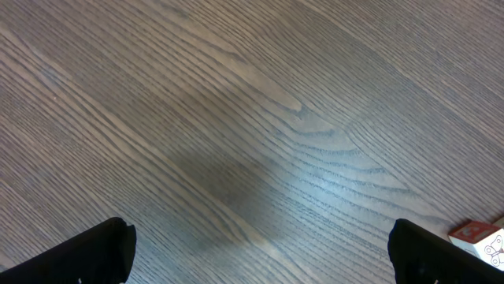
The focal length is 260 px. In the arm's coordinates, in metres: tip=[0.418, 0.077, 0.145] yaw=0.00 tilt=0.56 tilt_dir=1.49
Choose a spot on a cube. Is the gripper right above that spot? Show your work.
Cube: pixel (476, 237)
Where the gripper would land: (244, 193)
Gap right in the picture ≈ 0.205 m
Gap up in the picture ≈ -0.036 m
Picture right, in the arm's axes = (cos(yaw), sin(yaw)) = (cos(0.00), sin(0.00)) = (1.000, 0.000)
Picture up, in the arm's axes = (-sin(yaw), cos(yaw)) = (0.000, 1.000)
Move = gap right × picture right + gap up × picture up = 0.205 × (1.000, 0.000) + (-0.036) × (0.000, 1.000) = (0.205, -0.036) m
New position = tip + move = (0.418, 0.077) + (0.205, -0.036) = (0.623, 0.041) m
Length of the move = √(0.205² + (-0.036)²) = 0.208 m
Lined up (within 0.02 m)? 0.208 ≥ 0.02, so no
